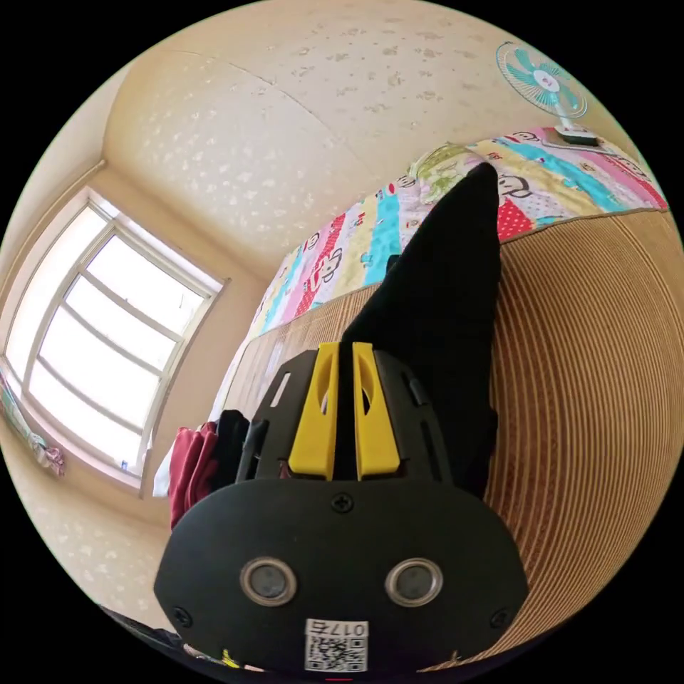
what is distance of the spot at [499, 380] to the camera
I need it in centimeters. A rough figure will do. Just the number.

20

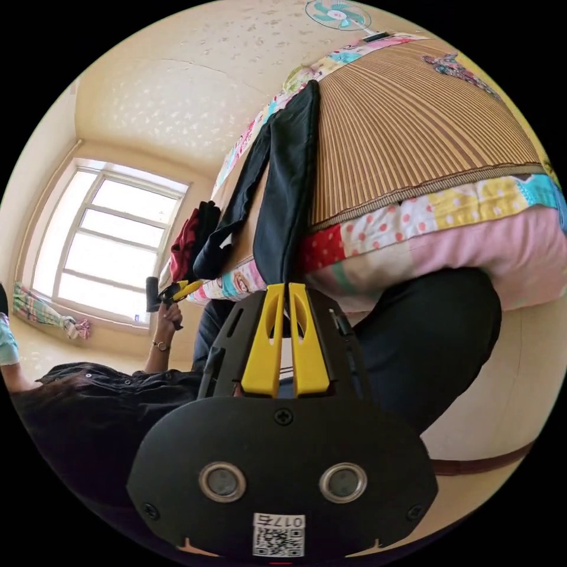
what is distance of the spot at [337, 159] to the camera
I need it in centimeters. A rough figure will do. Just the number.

18

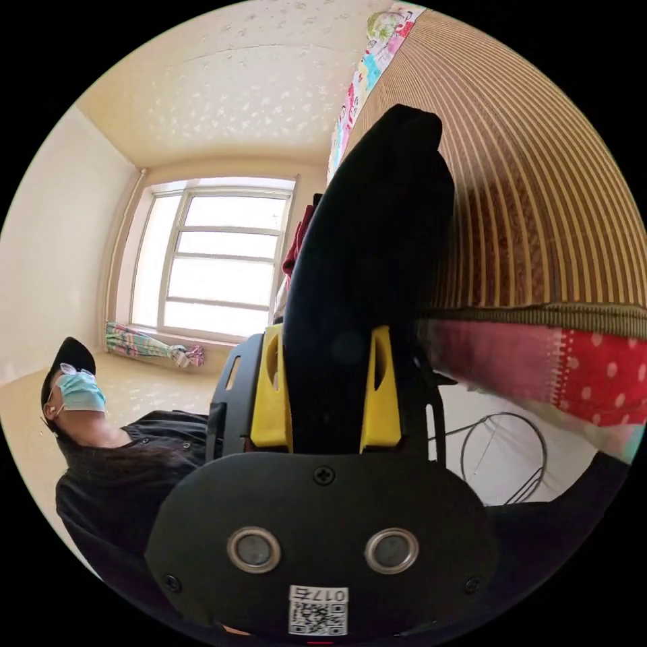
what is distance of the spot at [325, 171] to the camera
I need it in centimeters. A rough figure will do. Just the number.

147

